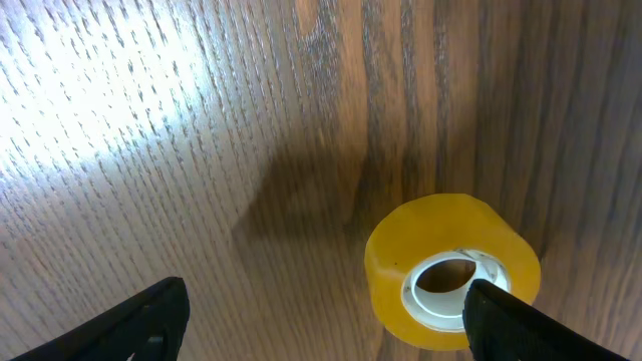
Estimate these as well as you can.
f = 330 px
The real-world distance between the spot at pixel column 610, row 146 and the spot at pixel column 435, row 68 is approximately 6.6 centimetres.
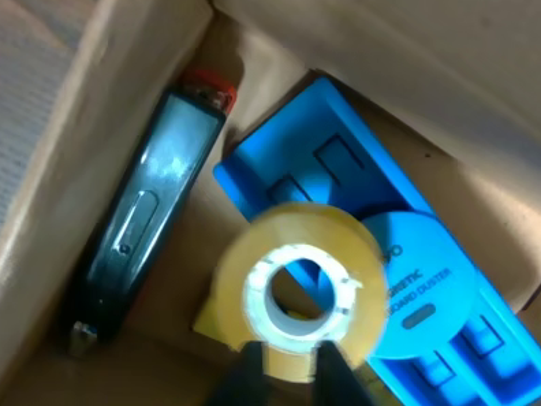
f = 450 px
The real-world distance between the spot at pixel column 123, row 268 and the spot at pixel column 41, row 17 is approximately 9.1 centimetres.
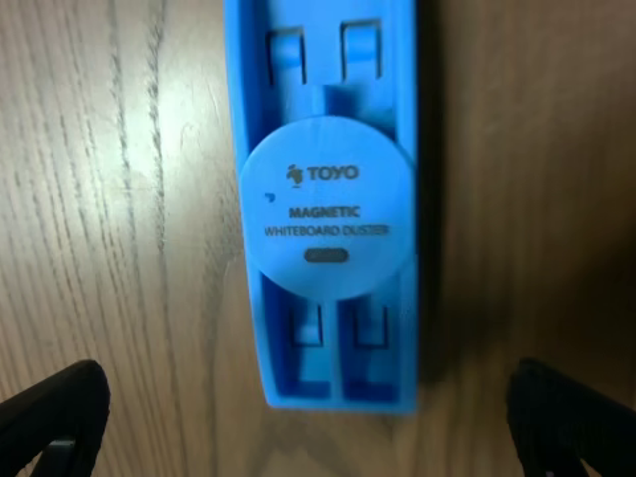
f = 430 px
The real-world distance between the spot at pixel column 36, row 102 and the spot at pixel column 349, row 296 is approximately 13.0 centimetres.
